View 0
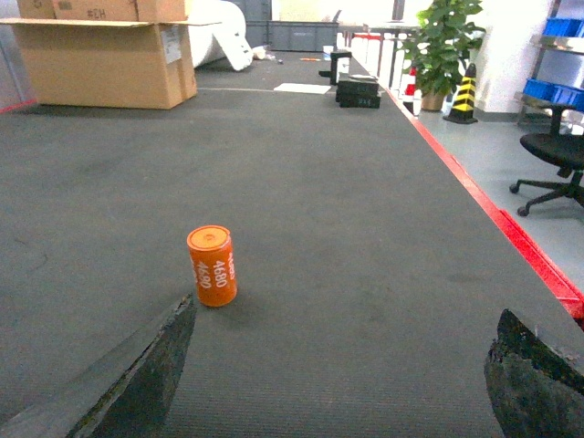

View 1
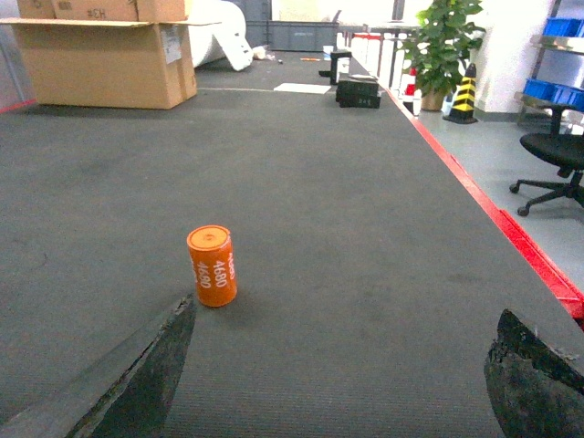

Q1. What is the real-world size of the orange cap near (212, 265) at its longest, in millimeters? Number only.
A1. 92

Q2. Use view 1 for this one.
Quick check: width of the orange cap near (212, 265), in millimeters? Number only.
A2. 41

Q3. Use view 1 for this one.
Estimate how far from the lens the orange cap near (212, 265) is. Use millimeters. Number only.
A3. 378

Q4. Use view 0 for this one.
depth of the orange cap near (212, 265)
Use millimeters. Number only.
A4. 378

